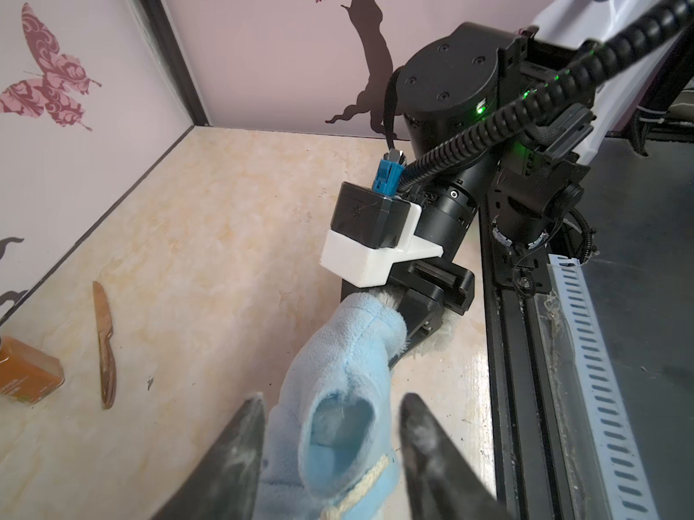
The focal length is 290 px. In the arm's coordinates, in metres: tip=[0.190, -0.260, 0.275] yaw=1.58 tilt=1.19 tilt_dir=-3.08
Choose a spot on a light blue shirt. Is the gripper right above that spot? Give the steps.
Light blue shirt: pixel (341, 355)
Spot straight below the gripper: (363, 486)
Offset right in the image ≈ 0.002 m
Offset up in the image ≈ 0.036 m
Image right, in the arm's axes = (cos(yaw), sin(yaw)) = (cos(1.58), sin(1.58)) = (-0.009, 1.000)
Image up, in the arm's axes = (-sin(yaw), cos(yaw)) = (-1.000, -0.009)
Move = offset right · image right + offset up · image up = 0.002 · (-0.009, 1.000) + 0.036 · (-1.000, -0.009) = (-0.036, 0.002) m
Goal = tip + move = (0.190, -0.260) + (-0.036, 0.002) = (0.154, -0.258) m
Length of the move = √((-0.036)² + 0.002²) = 0.036 m
Lined up (within 0.02 m)? 0.036 ≥ 0.02, so no
